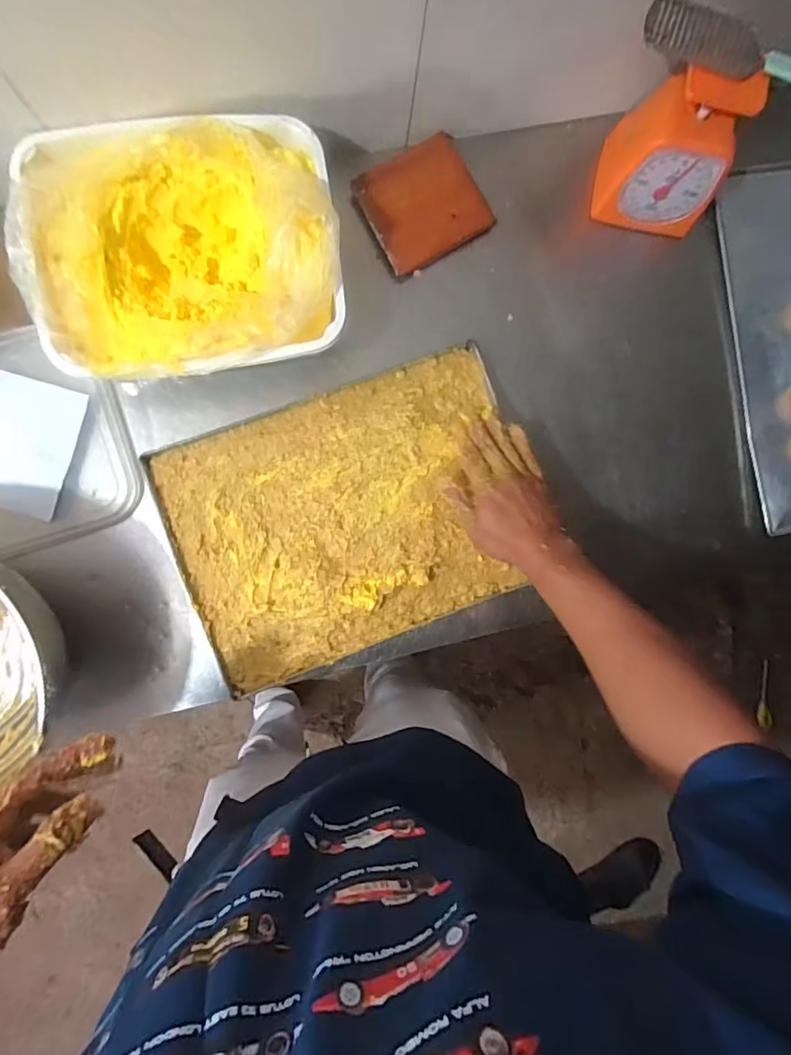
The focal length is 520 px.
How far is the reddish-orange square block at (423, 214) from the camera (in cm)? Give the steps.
Endpoints: (371, 232), (473, 177)
Actual span ≈ 13.9 cm
Span in pixels = √((473 − 371)² + (232 − 177)²) = 116 px
Depth = focal length × actual span / span in pixels = 520 × 13.9 / 116 = 62.3 cm
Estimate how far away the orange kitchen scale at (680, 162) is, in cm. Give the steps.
Endpoints: (592, 219), (768, 75)
Actual span ≈ 25.7 cm
Span in pixels = √((768 − 592)² + (219 − 75)²) = 227 px
Depth = focal length × actual span / span in pixels = 520 × 25.7 / 227 = 58.9 cm
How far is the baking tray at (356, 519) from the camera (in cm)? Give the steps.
Endpoints: (160, 519), (496, 401)
Actual span ≈ 41.6 cm
Span in pixels = √((496 − 160)² + (519 − 401)²) = 356 px
Depth = focal length × actual span / span in pixels = 520 × 41.6 / 356 = 60.8 cm
